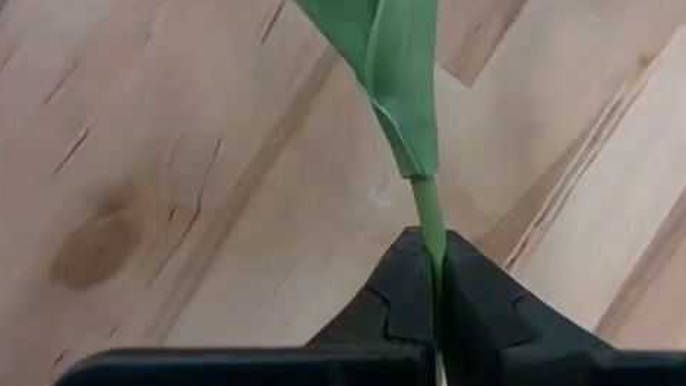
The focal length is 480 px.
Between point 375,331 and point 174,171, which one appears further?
point 174,171

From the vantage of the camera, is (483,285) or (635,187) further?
(635,187)

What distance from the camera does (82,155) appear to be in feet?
0.46

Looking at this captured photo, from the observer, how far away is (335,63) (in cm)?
14.1

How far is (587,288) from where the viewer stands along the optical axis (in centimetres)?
16.0

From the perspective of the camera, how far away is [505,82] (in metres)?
0.15

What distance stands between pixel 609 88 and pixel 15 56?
0.582 ft

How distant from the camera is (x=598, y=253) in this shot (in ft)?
0.52

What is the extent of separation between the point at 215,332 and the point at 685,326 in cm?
16.7

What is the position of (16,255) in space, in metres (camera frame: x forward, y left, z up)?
(0.143, 0.091, -0.017)

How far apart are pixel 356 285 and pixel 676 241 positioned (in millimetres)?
117

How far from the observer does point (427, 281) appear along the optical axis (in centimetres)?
7.8

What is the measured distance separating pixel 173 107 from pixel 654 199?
0.530ft

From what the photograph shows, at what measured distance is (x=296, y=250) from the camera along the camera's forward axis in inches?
5.87

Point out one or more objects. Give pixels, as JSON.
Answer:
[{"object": "stem", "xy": [426, 211]}]

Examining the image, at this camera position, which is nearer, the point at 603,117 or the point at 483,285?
the point at 483,285

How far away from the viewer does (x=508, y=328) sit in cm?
6.2

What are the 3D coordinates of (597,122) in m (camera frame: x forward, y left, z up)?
(0.150, -0.086, 0.024)
